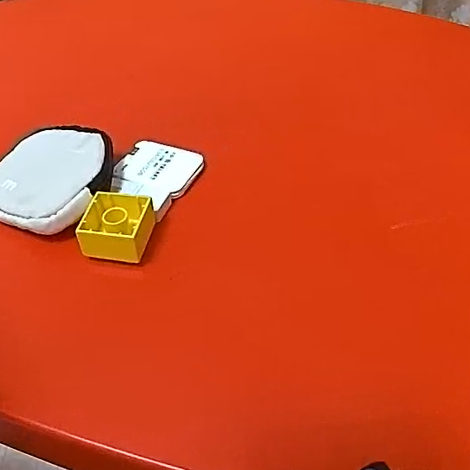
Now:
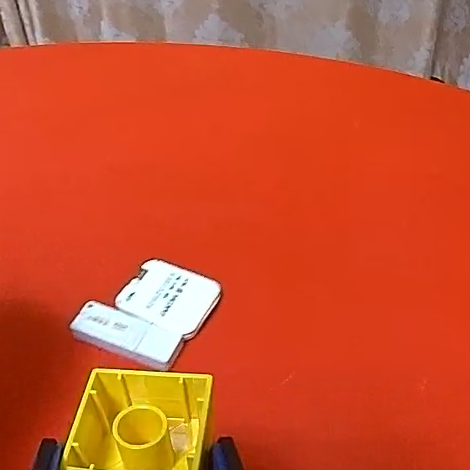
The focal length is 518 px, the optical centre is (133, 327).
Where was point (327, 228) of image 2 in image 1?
[301, 116]
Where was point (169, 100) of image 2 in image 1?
[159, 29]
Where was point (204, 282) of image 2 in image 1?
[189, 154]
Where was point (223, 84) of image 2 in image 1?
[209, 15]
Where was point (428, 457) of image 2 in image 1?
[400, 286]
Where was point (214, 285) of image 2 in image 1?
[198, 157]
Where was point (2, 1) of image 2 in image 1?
out of view
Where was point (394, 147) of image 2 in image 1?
[364, 58]
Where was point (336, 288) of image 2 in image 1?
[308, 158]
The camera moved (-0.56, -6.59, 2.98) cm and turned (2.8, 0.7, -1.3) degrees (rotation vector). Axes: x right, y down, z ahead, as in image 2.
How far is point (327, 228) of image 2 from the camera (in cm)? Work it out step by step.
Match in image 1: (301, 116)
Lens distortion: too large to triangulate
Estimated depth ≈ 30.1 cm
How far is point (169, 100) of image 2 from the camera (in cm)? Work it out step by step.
Match in image 1: (159, 29)
Lens distortion: too large to triangulate
Estimated depth ≈ 42.2 cm
